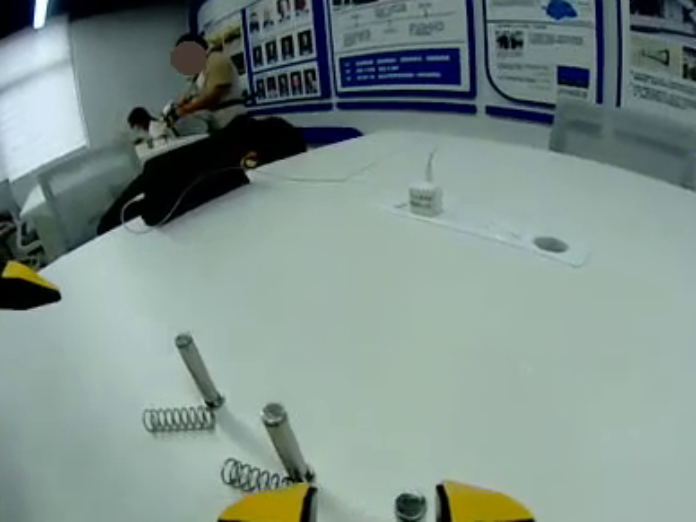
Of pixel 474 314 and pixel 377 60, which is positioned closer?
pixel 474 314

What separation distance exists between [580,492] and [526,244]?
11.80 inches

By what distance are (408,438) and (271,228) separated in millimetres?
374

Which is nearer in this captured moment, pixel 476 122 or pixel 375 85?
pixel 476 122

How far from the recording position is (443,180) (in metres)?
0.636

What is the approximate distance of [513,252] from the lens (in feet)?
1.263

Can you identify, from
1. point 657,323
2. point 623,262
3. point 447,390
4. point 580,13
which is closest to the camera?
point 447,390

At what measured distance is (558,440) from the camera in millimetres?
176

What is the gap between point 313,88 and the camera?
9.783ft

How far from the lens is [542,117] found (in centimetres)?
182.5

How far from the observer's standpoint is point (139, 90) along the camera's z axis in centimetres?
370.5

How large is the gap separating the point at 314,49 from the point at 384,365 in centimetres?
311.8

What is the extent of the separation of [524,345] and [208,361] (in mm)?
244

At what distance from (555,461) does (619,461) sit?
0.141 feet

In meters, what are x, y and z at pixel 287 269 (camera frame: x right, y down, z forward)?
(-0.064, 0.009, 0.396)

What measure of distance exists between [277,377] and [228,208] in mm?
434

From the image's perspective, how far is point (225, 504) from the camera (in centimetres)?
16.7

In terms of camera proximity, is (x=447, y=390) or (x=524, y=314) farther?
(x=524, y=314)

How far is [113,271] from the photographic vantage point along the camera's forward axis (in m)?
0.469

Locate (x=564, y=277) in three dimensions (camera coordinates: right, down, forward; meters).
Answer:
(0.213, 0.011, 0.330)

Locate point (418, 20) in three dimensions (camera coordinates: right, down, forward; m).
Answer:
(0.414, -1.574, 2.055)

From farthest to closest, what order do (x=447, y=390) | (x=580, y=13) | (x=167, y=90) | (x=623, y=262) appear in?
(x=167, y=90) → (x=580, y=13) → (x=623, y=262) → (x=447, y=390)

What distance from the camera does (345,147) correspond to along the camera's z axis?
3.175 feet
